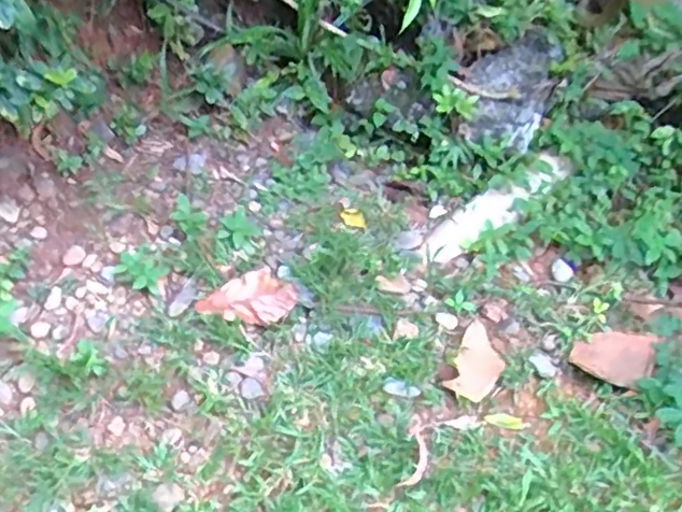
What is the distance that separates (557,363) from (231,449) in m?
0.521

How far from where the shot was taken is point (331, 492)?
89.2 cm

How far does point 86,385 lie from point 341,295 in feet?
1.320

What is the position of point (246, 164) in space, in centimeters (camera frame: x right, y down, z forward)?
(-17.9, -17.5, 125.0)

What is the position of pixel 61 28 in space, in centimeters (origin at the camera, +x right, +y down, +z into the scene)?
(-39.5, -32.2, 92.9)

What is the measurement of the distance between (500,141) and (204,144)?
0.558m

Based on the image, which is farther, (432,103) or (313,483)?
(432,103)

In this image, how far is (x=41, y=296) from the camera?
1.034 metres

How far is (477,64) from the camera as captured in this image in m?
1.261

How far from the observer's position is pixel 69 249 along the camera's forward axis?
1.090 metres

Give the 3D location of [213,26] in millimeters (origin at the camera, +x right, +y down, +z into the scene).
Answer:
(-270, -487, 1392)

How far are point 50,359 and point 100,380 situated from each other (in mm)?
77

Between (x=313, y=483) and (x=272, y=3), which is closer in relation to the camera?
(x=313, y=483)

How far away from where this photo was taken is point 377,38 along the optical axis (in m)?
1.244

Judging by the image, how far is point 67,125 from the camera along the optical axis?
1.228m

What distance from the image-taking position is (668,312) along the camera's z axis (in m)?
1.141

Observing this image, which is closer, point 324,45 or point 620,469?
point 620,469

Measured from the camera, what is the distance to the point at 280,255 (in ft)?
3.621

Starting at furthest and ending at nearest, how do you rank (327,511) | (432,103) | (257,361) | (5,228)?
(432,103), (5,228), (257,361), (327,511)

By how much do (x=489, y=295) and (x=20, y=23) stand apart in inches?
31.11

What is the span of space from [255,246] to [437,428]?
0.418m

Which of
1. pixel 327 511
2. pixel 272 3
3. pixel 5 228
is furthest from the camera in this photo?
pixel 272 3

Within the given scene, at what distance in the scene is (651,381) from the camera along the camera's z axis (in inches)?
39.54
